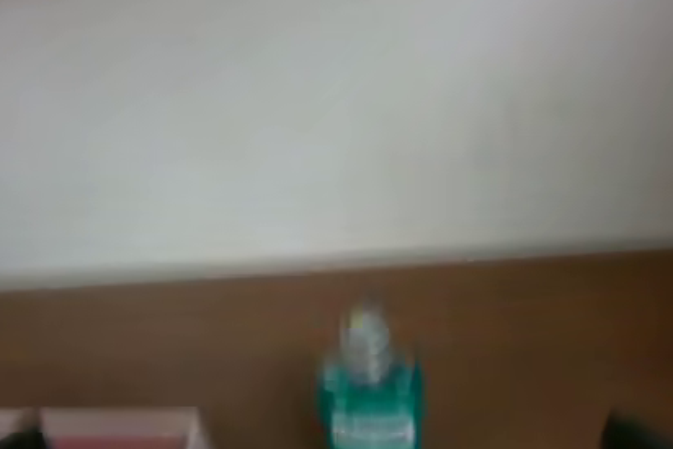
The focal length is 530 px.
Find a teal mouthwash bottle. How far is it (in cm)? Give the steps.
Pixel: (369, 392)
Edge pixels: (326, 428), (420, 426)
Size in pixels = sqrt((420 - 326)**2 + (428 - 426)**2) = 94 px
Real size ~ 6.7 cm
Depth = focal length * real size / size in pixels = 530 * 6.7 / 94 = 37.8 cm
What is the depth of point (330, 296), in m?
0.631
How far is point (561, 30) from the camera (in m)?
0.508
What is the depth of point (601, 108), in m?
0.552
